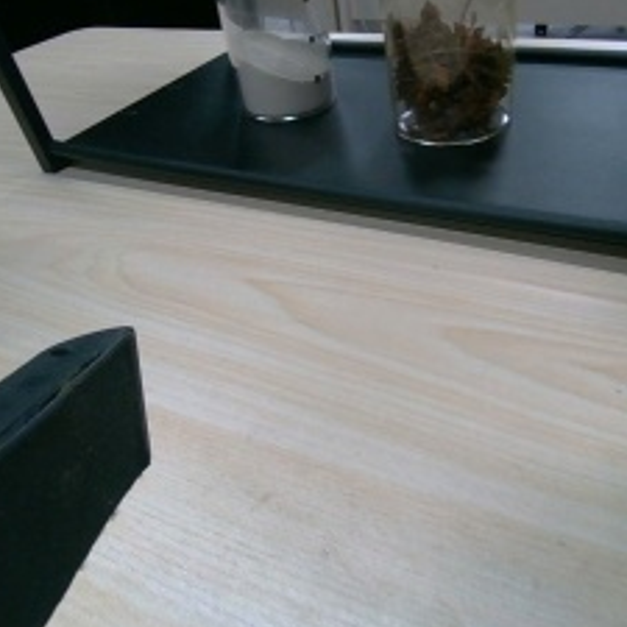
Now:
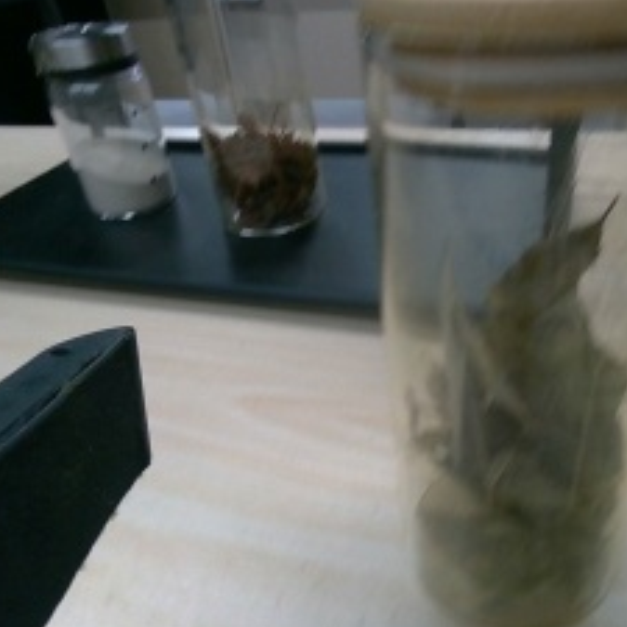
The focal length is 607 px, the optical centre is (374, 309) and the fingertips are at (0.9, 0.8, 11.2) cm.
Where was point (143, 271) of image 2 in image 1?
[310, 179]
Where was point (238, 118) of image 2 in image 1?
[423, 6]
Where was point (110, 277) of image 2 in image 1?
[277, 183]
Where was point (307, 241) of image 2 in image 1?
[497, 154]
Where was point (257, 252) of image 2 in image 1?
[437, 164]
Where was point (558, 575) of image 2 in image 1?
out of view
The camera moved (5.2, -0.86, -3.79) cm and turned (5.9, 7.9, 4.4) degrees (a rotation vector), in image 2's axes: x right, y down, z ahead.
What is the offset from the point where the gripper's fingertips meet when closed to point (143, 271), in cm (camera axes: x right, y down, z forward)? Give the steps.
In image 1: (310, 179)
Lens distortion: small
Corrected for the turn = (310, 179) rotated by (-5.9, -7.9, -4.4) degrees = (218, 249)
Disparity in x = 218 - 143 = 75 px
Pixels from centre = 218 - 374 = -156 px
Depth = (focal length * move right - pixels from centre * move ahead) / disparity = (607 * 5.2 - (-156) * (-3.79)) / 75 = (3156.4 - 591.24) / 75 = 2565.16 / 75 = 34.2 cm
Right of the camera = (x - centre x) * depth / focal length = (143 - 374) * 34.2 / 607 = -13.0 cm
Down from the camera = (y - centre y) * depth / focal length = (271 - 309) * 34.2 / 607 = -2.1 cm
From the fingertips = (right, down, depth) - fingertips = (-13.0, -2.1, 34.2) - (0.9, 0.8, 11.2) = (-13.9, -2.9, 23.0) cm
Would the fingertips close on that exact spot? no
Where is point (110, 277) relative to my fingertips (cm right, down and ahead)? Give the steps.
In image 1: (277, 183)
Lens distortion: small
Corrected for the turn = (277, 183) rotated by (-5.9, -7.9, -4.4) degrees = (184, 255)
Disparity in x = 184 - 110 = 74 px
Pixels from centre = 184 - 374 = -190 px
Depth = (focal length * move right - pixels from centre * move ahead) / disparity = (607 * 5.2 - (-190) * (-3.79)) / 74 = (3156.4 - 720.1) / 74 = 2436.3 / 74 = 32.9 cm
Right of the camera = (x - centre x) * depth / focal length = (110 - 374) * 32.9 / 607 = -14.3 cm
Down from the camera = (y - centre y) * depth / focal length = (277 - 309) * 32.9 / 607 = -1.7 cm
From the fingertips = (right, down, depth) - fingertips = (-14.3, -1.7, 32.9) - (0.9, 0.8, 11.2) = (-15.2, -2.5, 21.7) cm
Would the fingertips close on that exact spot? no
